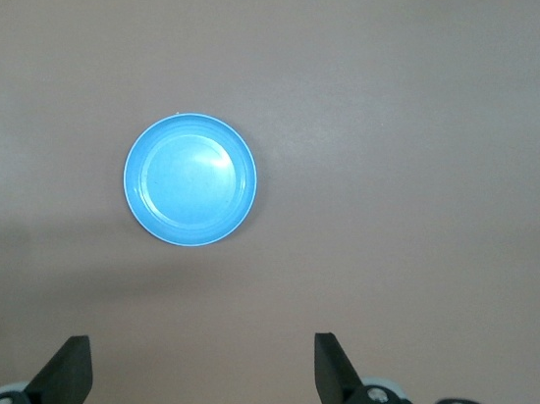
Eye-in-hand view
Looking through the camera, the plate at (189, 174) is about 58.0 centimeters away.
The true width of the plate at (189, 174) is 19.6 centimeters.
